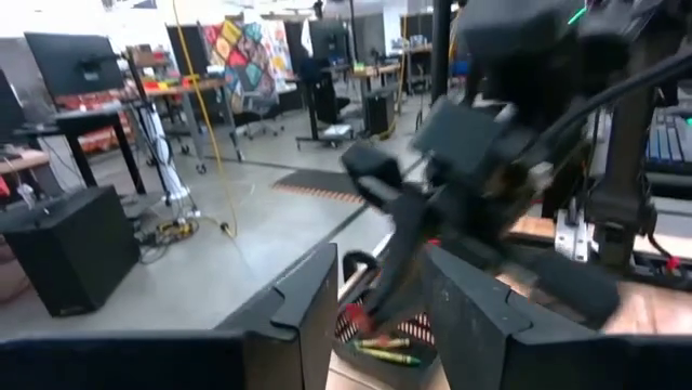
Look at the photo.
Query: Are the camera and the surface at (212, 192) separated by more than 600 centimetres? (Y/N)
Result: N
Query: What's the camera's distance to the surface at (169, 56)? Round it.
Result: approximately 487 centimetres
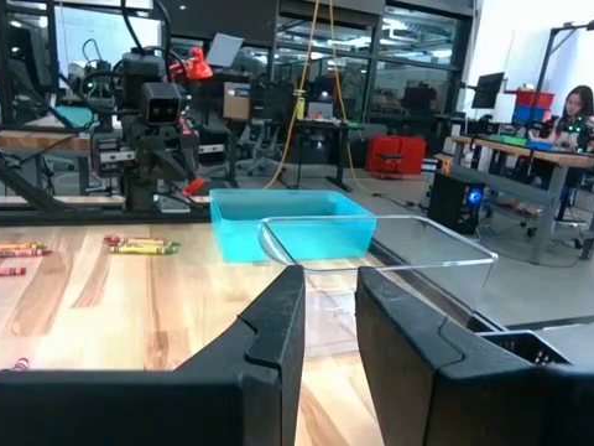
Query: Are the camera and the surface at (317, 114) separated by more than 1000 centimetres? (Y/N)
Result: N
Query: What's the camera's distance to the surface at (494, 354)? Round it.
Result: approximately 6 centimetres
